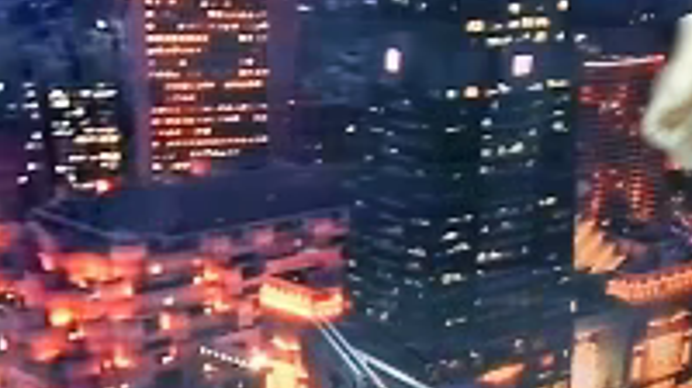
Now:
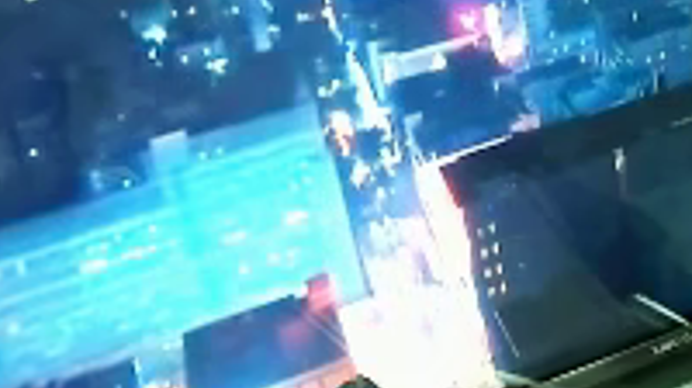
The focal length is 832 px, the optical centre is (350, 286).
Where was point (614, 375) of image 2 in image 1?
out of view
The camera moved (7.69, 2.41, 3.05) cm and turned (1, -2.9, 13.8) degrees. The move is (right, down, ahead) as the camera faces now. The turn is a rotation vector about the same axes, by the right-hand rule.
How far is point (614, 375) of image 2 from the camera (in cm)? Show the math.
Same point in image 1: out of view, so can't triangulate
Depth ≈ 46.3 cm
